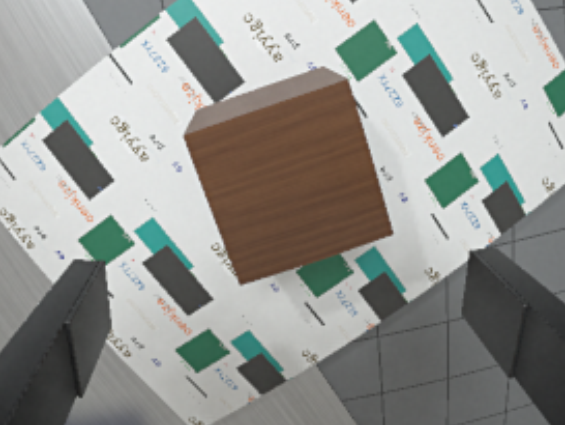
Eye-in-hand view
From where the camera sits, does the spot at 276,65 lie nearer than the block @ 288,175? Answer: No.
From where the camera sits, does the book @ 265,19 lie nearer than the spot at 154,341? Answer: Yes.
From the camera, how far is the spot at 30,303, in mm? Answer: Maybe 221 millimetres.
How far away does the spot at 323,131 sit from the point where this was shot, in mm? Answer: I'd say 149 millimetres.
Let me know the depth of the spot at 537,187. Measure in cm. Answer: About 20.9 centimetres.
